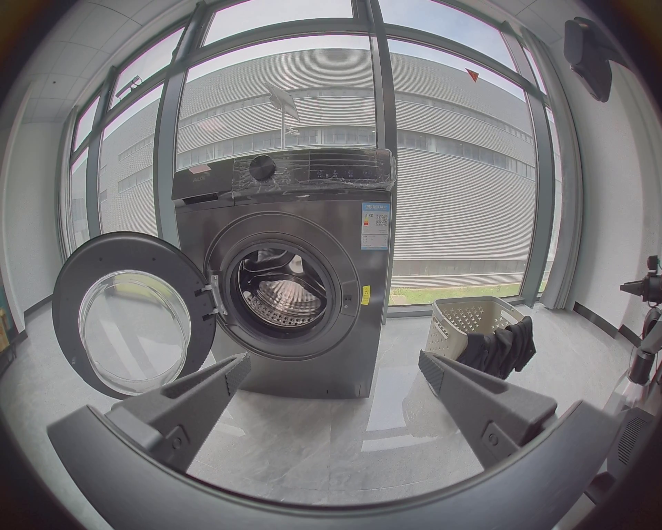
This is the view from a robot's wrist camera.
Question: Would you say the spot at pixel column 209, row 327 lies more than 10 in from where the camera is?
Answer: yes

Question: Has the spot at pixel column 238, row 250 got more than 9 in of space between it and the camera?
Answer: yes

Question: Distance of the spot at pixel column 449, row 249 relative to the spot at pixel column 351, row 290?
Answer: 39.0 in

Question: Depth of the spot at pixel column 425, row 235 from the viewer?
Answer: 41.7 in

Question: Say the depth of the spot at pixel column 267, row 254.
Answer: 28.2 in

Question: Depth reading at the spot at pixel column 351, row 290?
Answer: 18.2 in

